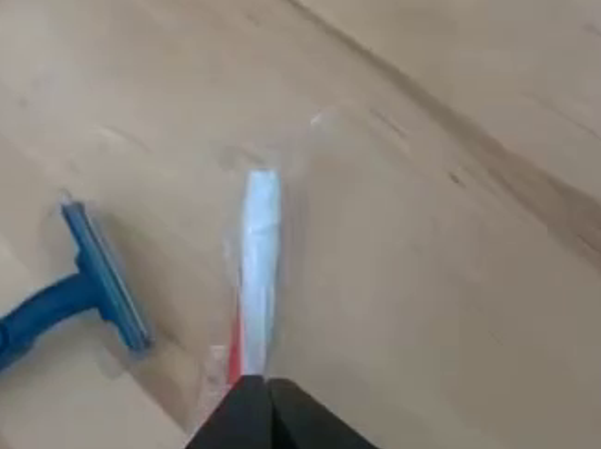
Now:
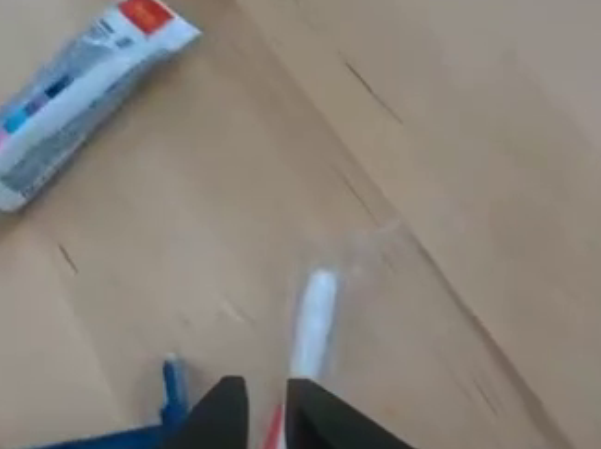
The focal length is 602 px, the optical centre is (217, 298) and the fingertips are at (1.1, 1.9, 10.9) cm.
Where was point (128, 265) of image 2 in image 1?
[1, 132]
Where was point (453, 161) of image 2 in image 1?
out of view
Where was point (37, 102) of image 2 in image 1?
out of view
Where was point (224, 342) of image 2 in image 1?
[119, 174]
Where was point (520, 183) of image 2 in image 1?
out of view
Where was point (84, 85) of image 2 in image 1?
out of view
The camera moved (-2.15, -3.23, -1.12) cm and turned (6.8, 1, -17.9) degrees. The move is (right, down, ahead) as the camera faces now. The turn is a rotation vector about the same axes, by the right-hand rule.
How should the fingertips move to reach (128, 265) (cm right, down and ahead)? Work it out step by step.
Match in image 1: (1, 132)
Lens distortion: small
Without the rotation = (1, 132) rotated by (-6.8, -1, 17.9) degrees = (45, 147)
Disparity in y = 147 - 265 = -118 px
Pixels from centre = 147 - 298 = -151 px
Depth = (focal length × move down - pixels from centre × move ahead) / disparity = (602 × (-3.23) - (-151) × (-1.12)) / (-118) = (-1944.46 - 169.12) / (-118) = -2113.58 / (-118) = 17.9 cm
Right of the camera = (x - centre x) × depth / focal length = (128 - 217) × 17.9 / 602 = -2.6 cm
Down from the camera = (y - centre y) × depth / focal length = (265 - 298) × 17.9 / 602 = -1.0 cm
Offset = (right, down, depth) - fingertips = (-2.6, -1.0, 17.9) - (1.1, 1.9, 10.9) = (-3.7, -2.9, 7.0) cm
Between the fingers? no
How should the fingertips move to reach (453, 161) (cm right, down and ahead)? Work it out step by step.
Match in image 1: out of view, so can't triangulate
Depth ≈ 15.4 cm
Right of the camera = (x - centre x) × depth / focal length = (453 - 217) × 15.4 / 602 = 6.0 cm
Down from the camera = (y - centre y) × depth / focal length = (161 - 298) × 15.4 / 602 = -3.5 cm
Offset = (right, down, depth) - fingertips = (6.0, -3.5, 15.4) - (1.1, 1.9, 10.9) = (4.9, -5.4, 4.5) cm
Between the fingers? no
